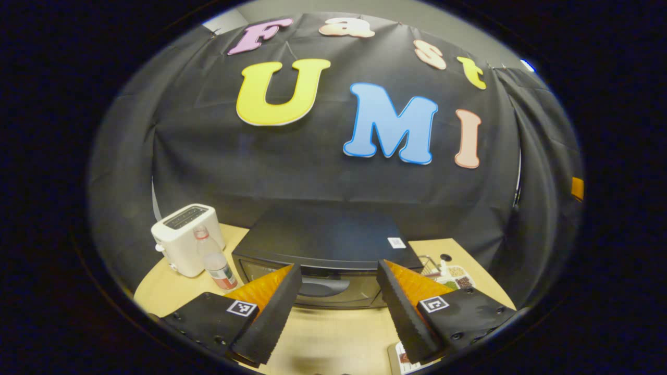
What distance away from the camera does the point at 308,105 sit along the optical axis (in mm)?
477

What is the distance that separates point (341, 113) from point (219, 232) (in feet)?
2.06

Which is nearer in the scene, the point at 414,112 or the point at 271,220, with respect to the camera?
the point at 271,220

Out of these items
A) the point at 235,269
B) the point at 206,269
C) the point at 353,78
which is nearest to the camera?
the point at 206,269

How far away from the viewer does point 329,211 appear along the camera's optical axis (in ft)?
1.53

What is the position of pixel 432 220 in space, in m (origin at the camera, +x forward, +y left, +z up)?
(0.619, -0.423, -0.138)

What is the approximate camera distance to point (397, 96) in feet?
1.57

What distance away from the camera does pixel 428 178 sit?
0.56 metres

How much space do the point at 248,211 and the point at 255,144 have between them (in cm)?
30.1

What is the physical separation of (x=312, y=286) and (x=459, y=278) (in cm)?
49.9

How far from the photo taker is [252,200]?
58.8 cm

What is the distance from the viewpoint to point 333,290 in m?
0.21

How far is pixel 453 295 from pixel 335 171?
520mm

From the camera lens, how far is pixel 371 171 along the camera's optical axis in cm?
55.6

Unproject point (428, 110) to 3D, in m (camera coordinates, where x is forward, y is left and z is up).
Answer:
(0.486, -0.359, 0.349)

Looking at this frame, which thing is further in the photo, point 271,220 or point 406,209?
point 406,209

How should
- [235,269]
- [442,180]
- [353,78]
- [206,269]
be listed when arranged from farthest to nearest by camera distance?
[442,180] → [353,78] → [235,269] → [206,269]

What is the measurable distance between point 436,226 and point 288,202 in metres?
0.64

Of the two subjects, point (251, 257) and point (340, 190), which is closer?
point (251, 257)

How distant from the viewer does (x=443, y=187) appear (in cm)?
56.9

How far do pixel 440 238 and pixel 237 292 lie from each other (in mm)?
832

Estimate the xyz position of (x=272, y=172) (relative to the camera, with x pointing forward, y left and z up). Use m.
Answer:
(0.551, 0.213, 0.078)

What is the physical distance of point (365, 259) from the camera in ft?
0.87
